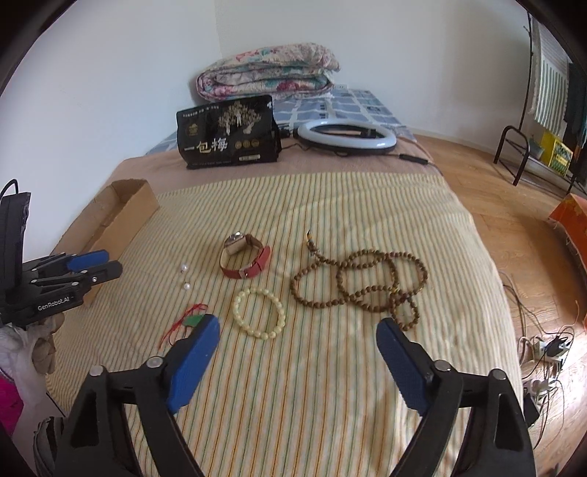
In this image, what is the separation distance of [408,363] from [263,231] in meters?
0.264

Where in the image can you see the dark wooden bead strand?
(367,283)

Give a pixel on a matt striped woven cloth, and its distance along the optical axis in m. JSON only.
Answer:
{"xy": [330, 220], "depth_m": 0.315}

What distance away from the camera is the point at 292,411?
167 mm

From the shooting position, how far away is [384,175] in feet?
1.261

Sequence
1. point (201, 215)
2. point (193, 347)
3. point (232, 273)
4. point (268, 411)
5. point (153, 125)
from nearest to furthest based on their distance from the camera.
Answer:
1. point (193, 347)
2. point (268, 411)
3. point (232, 273)
4. point (201, 215)
5. point (153, 125)

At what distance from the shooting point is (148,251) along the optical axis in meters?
0.308

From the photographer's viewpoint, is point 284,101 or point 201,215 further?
point 284,101

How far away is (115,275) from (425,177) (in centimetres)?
51.6

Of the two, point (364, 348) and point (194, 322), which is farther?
point (194, 322)

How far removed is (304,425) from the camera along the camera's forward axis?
158 millimetres

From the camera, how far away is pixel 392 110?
1297 millimetres

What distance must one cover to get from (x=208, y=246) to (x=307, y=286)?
153 millimetres

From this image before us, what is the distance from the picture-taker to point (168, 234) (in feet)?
1.075

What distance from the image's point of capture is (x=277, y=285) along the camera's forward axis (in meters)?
0.255

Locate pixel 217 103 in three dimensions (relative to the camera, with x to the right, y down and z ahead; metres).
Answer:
(-0.166, -0.322, 0.381)

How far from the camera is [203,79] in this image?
0.846m

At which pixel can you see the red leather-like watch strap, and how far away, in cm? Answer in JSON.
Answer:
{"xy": [257, 266], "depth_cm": 26.0}

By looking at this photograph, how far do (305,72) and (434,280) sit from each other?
3.646 ft

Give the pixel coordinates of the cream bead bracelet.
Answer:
(261, 313)

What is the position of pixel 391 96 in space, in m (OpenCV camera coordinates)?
(0.689, -1.132, 1.213)
